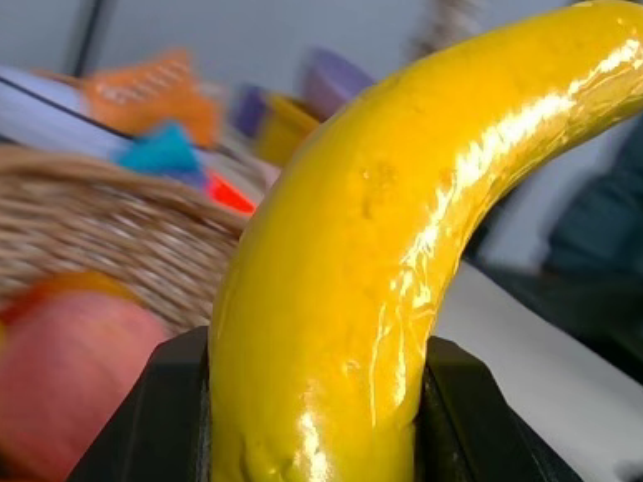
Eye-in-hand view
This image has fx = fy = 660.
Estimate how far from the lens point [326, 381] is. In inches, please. 2.7 inches.
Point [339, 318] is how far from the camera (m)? 0.072 metres.
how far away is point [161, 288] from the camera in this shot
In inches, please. 11.4 inches.
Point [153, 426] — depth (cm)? 6.5 centimetres.
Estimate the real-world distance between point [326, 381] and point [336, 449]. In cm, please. 0.7 centimetres.
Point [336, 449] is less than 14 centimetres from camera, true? Yes.
